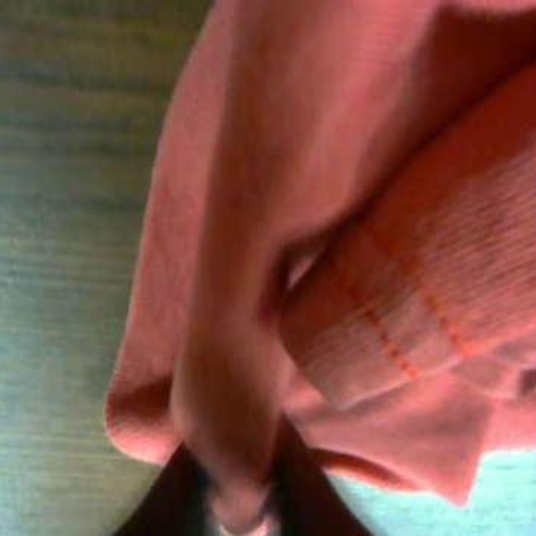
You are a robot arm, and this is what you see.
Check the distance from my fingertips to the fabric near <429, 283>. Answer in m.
0.046 m

